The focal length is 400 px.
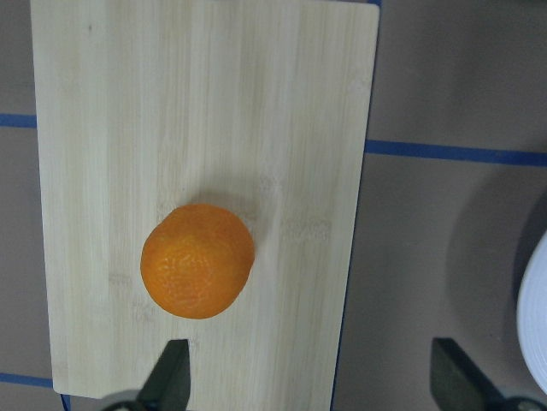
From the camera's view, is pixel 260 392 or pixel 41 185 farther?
pixel 260 392

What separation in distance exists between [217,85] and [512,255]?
0.258m

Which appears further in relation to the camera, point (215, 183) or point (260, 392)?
point (260, 392)

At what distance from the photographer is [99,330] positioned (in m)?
0.333

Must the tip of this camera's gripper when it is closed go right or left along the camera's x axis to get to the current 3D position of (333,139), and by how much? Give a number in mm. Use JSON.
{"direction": "right", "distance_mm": 29}

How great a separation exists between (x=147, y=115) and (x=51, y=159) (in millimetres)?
83

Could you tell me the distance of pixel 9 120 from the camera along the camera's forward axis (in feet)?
0.987

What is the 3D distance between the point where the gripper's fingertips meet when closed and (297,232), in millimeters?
149

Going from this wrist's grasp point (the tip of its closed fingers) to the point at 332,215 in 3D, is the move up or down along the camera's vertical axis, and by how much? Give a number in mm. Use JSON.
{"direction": "up", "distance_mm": 51}

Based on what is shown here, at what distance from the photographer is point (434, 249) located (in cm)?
30.9

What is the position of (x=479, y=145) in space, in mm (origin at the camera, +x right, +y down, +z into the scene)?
(149, -45, 289)

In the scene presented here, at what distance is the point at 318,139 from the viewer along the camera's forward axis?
0.287 m

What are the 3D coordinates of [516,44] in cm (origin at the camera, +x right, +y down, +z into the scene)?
(16.6, -11.2, 27.2)

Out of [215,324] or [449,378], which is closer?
[449,378]

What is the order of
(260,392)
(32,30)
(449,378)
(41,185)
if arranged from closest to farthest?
(449,378)
(32,30)
(41,185)
(260,392)

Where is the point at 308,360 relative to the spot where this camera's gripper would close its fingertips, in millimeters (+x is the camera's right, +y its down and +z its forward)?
(15, 70, 170)

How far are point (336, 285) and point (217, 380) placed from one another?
132 mm

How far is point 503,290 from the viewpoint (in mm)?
314

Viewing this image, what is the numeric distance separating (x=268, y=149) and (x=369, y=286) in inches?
5.36

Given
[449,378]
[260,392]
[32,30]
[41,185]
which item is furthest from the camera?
[260,392]

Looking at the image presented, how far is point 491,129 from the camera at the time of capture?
0.286 metres

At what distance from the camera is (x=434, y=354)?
142 mm

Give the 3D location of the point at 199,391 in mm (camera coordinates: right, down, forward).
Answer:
(-66, 159, 341)

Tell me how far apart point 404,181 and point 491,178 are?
6.3cm

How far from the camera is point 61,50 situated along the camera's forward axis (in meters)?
0.280

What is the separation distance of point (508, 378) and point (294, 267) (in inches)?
8.09

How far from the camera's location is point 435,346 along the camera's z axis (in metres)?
0.143
